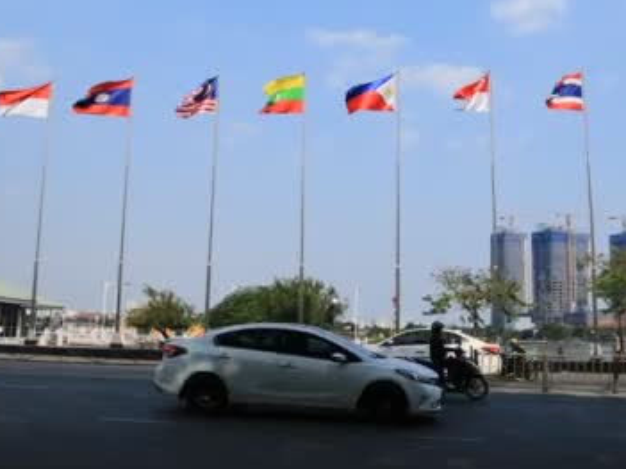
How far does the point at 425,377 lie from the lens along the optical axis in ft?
42.6

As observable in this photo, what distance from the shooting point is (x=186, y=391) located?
44.0 ft

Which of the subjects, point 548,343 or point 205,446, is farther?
point 548,343

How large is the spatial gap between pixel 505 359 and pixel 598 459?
15.4 m

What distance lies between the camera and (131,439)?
1055 cm

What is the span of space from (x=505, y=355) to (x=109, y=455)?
1678 cm

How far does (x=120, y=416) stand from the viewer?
42.3 feet

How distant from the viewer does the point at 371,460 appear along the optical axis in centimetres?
925

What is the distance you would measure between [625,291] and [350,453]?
46.6 meters

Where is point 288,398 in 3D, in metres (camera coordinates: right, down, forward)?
(-0.40, 2.60, 12.89)

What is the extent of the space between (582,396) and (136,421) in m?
12.1

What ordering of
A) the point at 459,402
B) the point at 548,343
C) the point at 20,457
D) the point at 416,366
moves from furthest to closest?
the point at 548,343 > the point at 459,402 > the point at 416,366 > the point at 20,457

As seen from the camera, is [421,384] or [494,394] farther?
[494,394]

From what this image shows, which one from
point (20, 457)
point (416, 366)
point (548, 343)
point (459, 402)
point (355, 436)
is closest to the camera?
point (20, 457)

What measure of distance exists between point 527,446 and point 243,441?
3.69m

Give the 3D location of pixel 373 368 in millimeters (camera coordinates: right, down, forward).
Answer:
(952, 2097, 12712)

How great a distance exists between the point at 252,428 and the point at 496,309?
44.9 m

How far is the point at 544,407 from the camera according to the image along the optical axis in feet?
52.6

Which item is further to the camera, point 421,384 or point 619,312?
point 619,312

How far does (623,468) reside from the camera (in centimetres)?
907

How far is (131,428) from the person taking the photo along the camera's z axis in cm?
1150

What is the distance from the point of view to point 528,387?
73.0 feet

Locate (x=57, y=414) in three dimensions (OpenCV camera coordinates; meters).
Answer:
(-4.08, 2.88, 13.00)
